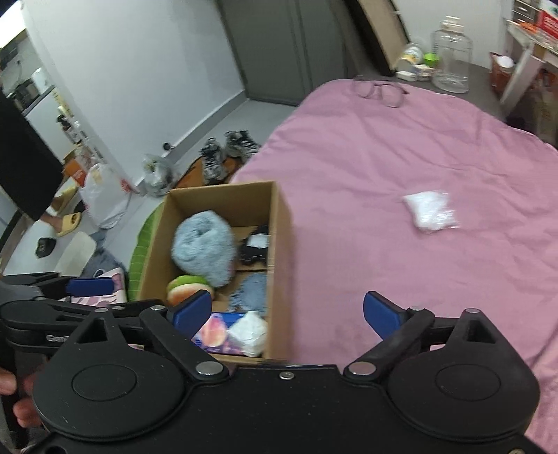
The surface at x=126, y=137 and the surface at x=450, y=36: which is further from the camera? Answer in a sentence.

It would be the surface at x=126, y=137.

Checking: how far is the surface at x=487, y=286 from my camera right now? Tell me briefly.

Around 25.6 centimetres.

Report the depth value at the surface at x=128, y=250. Tell me briefly.

104.9 centimetres, roughly.

I want to know how far the surface at x=301, y=93 is from the camera. Tell me briefly.

Roughly 133.4 centimetres from the viewpoint.

Is the surface at x=426, y=122 nearer to the point the photo was taken from than the surface at x=220, y=89?

yes

